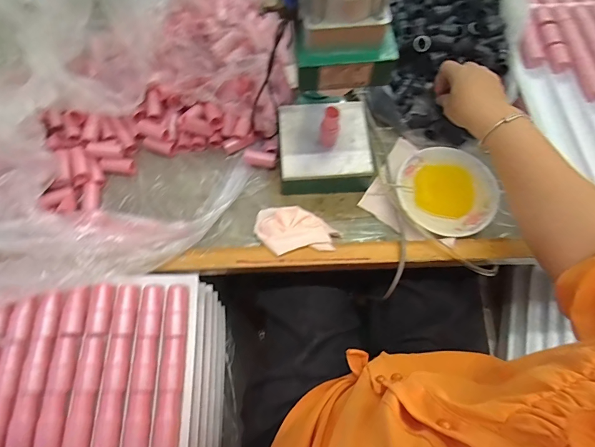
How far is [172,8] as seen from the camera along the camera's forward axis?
54.7cm

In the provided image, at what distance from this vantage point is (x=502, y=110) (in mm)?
463

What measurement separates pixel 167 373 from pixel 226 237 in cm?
19.2

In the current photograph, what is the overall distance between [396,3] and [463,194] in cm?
32.4

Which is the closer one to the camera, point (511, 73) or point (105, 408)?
point (105, 408)

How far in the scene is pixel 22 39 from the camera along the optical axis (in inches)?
18.26

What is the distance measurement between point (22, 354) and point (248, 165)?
0.36 m

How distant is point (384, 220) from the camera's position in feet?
1.69

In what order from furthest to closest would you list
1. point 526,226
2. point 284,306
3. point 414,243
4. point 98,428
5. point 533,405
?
point 284,306 → point 414,243 → point 526,226 → point 98,428 → point 533,405

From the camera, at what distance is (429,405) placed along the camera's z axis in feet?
0.89

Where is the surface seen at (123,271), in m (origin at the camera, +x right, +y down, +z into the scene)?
(-0.210, 0.058, 0.427)

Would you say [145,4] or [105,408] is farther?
[145,4]

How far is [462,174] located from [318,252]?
0.23 metres

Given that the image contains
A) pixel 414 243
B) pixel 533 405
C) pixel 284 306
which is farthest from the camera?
pixel 284 306

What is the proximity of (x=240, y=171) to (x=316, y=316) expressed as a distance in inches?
9.71

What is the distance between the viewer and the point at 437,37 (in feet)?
1.84

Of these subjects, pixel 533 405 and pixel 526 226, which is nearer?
pixel 533 405

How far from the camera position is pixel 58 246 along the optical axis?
42.1 cm

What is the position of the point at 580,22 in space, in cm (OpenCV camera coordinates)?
(41.9, -29.8, 55.9)

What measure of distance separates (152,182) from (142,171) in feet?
0.07

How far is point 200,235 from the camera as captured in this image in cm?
47.8

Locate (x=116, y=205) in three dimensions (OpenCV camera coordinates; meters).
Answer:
(-0.262, -0.026, 0.514)

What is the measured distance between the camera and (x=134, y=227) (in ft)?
1.50
